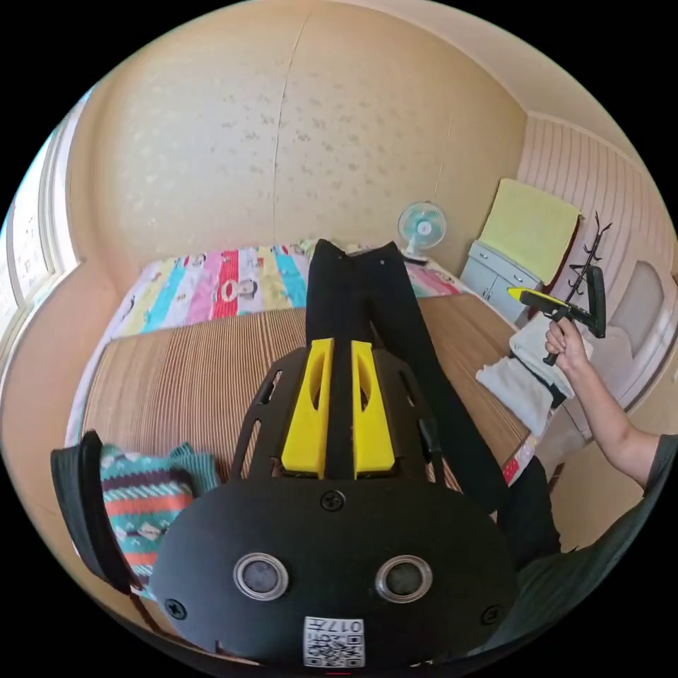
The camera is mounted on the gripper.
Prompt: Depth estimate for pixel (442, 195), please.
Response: It's about 1.302 metres away.

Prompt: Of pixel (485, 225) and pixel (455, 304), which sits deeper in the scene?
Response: The more distant is pixel (485, 225).

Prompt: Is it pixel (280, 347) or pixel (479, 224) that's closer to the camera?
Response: Pixel (280, 347), it seems.

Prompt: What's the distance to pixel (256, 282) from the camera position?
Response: Close to 0.829 metres.

